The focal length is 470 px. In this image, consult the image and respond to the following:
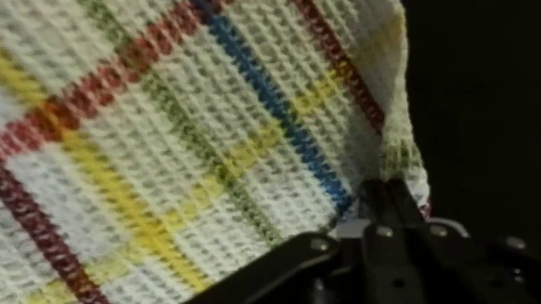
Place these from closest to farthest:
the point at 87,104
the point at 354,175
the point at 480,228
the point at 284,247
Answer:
the point at 284,247, the point at 87,104, the point at 354,175, the point at 480,228

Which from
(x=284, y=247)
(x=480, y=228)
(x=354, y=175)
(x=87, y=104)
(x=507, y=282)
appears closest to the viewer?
(x=507, y=282)

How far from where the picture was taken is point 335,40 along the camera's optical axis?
0.160 meters

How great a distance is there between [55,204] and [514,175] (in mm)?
180

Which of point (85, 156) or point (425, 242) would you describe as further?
point (85, 156)

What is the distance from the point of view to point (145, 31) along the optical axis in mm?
143

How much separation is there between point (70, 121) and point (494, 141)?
163 mm

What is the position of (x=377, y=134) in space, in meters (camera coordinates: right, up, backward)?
(0.039, 0.006, -0.168)

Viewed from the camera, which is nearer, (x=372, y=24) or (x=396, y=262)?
(x=396, y=262)

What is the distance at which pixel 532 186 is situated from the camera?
0.205 m

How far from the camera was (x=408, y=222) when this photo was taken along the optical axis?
134mm

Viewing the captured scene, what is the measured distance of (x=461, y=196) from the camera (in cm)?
19.1

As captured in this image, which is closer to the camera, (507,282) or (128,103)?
(507,282)

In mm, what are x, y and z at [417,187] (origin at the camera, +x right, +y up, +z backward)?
(52, -13, -163)

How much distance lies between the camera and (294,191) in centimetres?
16.4

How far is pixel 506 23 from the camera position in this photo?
0.638ft

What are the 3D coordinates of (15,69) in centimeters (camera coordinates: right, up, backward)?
(-6.9, 2.2, -13.4)

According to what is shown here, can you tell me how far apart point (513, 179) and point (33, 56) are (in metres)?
0.188

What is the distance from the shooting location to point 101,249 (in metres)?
0.147

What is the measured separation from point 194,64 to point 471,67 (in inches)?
4.45

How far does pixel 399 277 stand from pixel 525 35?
0.499ft

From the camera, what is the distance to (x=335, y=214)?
0.169 metres
